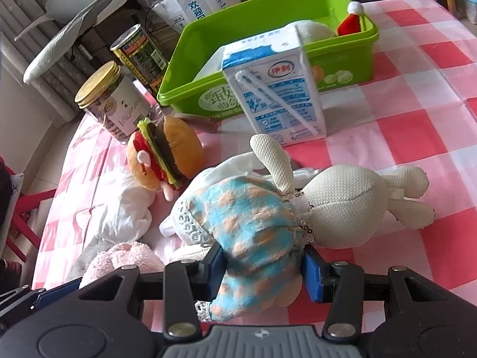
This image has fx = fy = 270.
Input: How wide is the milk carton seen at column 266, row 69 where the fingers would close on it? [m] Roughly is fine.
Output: Around 0.06 m
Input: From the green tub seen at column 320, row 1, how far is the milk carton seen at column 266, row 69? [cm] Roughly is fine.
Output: Around 28 cm
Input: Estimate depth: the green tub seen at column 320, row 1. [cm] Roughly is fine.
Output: Around 35 cm
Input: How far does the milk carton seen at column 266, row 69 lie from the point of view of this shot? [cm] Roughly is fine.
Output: Around 19 cm
